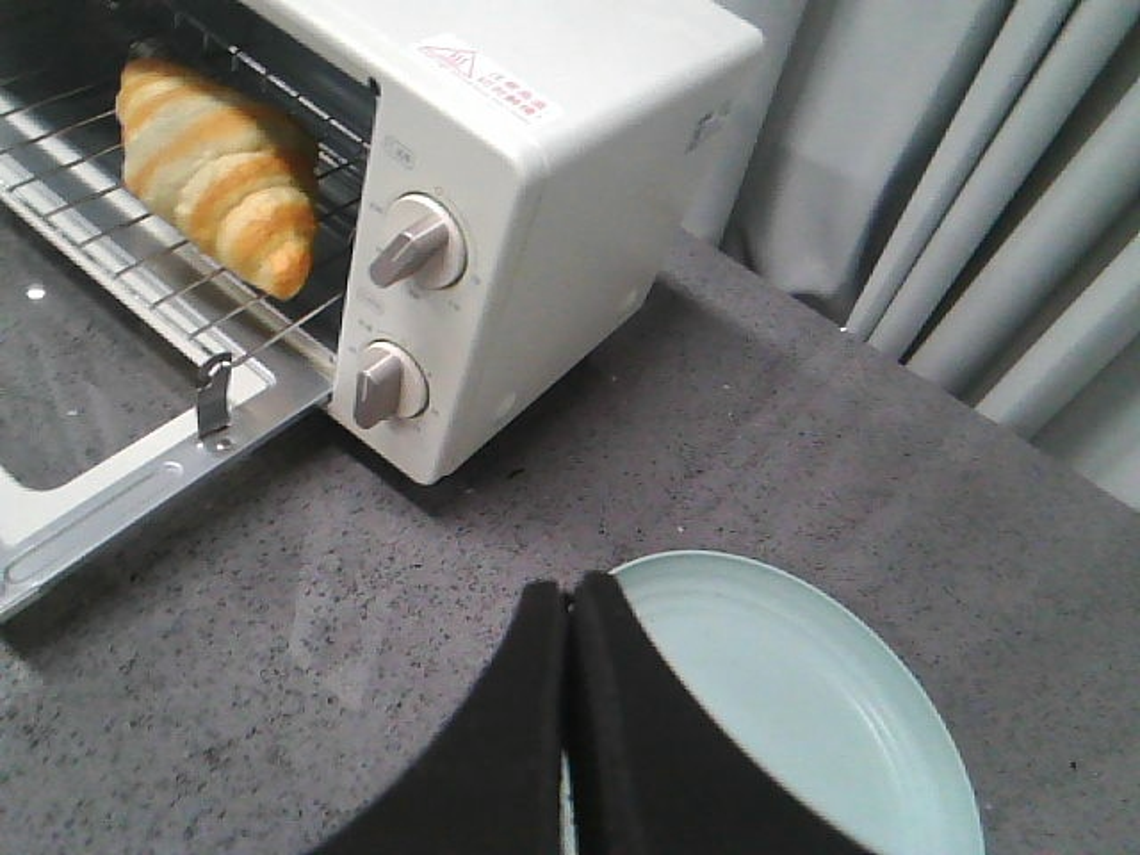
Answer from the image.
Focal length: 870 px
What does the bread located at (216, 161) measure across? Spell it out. seven centimetres
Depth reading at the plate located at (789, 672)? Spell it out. forty-two centimetres
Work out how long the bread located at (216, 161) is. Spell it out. eleven centimetres
